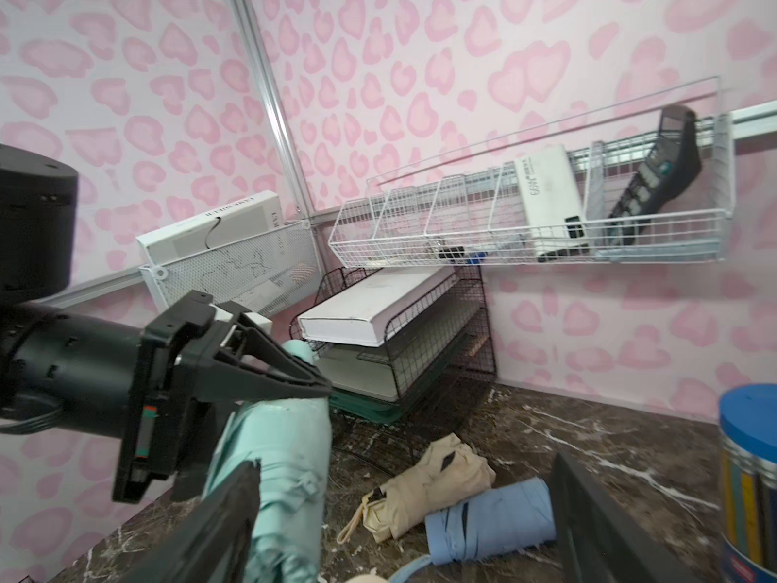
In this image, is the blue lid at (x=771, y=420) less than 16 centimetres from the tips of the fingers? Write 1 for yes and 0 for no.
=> 0
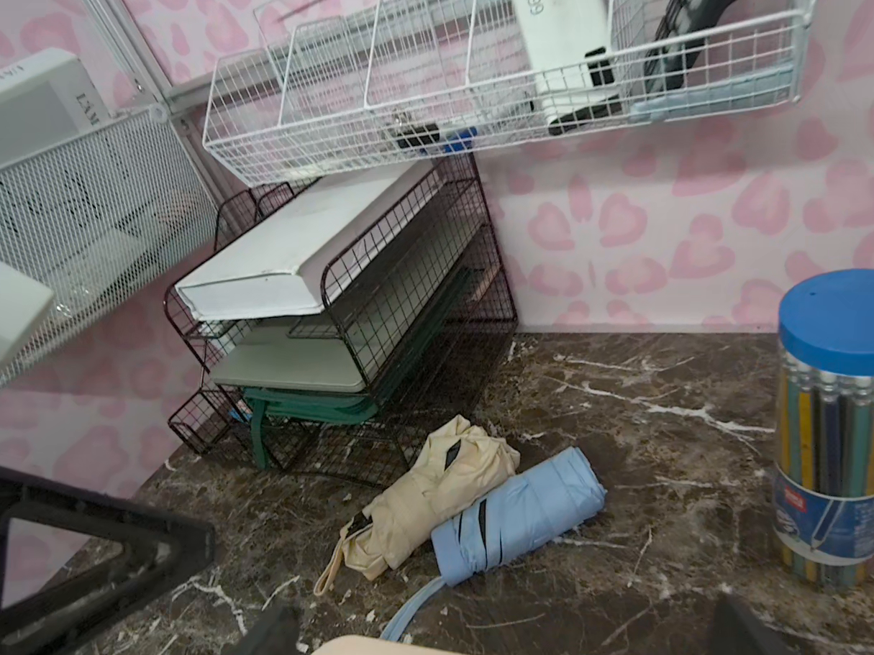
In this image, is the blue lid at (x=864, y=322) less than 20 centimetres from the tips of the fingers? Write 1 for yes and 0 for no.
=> 0
